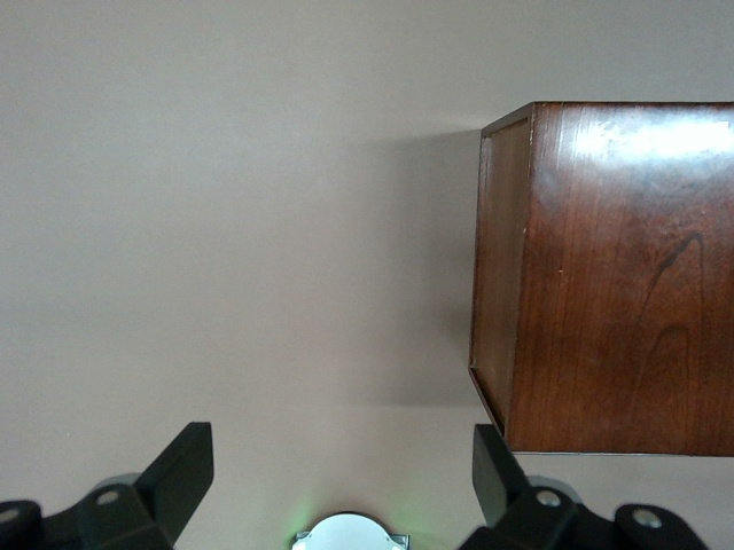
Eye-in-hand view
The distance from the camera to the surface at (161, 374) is 27 in.
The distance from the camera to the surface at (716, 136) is 15 in.
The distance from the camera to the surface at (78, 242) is 25 in.
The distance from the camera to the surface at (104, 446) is 28 in.
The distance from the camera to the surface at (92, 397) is 27 in.
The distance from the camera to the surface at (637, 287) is 16 in.
